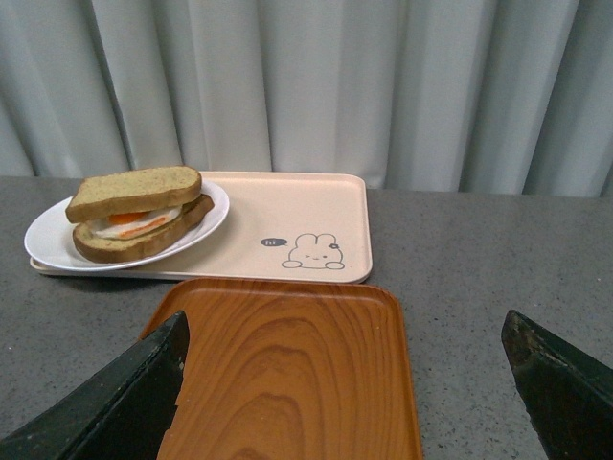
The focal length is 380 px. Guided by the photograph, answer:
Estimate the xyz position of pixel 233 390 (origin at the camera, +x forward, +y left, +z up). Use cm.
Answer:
(29.6, 5.7, -12.2)

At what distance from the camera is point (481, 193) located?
0.622 meters

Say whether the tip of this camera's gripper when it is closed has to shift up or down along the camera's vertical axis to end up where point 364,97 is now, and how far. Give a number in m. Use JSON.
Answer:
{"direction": "up", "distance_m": 0.217}

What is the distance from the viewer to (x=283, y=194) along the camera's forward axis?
0.579 m

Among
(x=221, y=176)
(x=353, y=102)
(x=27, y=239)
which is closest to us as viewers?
(x=27, y=239)

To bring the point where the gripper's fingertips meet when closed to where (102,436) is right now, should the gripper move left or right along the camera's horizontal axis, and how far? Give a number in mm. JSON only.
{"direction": "left", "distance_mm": 44}

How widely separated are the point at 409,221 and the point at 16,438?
49.5cm

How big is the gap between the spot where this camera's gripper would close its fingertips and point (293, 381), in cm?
22.3

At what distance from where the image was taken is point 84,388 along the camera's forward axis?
0.071 meters

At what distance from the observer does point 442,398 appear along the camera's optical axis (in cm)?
29.1

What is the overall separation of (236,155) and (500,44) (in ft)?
1.340

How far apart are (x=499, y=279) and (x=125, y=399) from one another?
422 millimetres

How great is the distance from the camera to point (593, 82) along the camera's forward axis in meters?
0.508

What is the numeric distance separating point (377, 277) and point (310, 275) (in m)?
0.073

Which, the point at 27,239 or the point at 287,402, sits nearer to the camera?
the point at 287,402

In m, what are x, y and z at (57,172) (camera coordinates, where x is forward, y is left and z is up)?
(0.665, 0.439, 0.110)

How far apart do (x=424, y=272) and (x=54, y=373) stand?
367 millimetres

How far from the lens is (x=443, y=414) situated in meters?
0.279

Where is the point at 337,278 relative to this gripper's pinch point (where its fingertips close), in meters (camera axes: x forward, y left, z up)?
(0.312, -0.025, -0.025)

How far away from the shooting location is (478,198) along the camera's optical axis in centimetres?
57.4

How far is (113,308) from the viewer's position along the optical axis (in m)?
0.380

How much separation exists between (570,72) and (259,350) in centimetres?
55.0

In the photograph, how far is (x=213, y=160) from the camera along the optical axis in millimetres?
609

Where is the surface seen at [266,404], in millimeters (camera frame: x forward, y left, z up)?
(284, 30, -128)

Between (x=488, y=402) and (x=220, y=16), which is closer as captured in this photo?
(x=488, y=402)

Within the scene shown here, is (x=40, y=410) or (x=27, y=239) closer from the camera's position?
(x=40, y=410)

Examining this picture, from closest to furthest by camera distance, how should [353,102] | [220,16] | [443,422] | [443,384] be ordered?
[443,422] < [443,384] < [220,16] < [353,102]
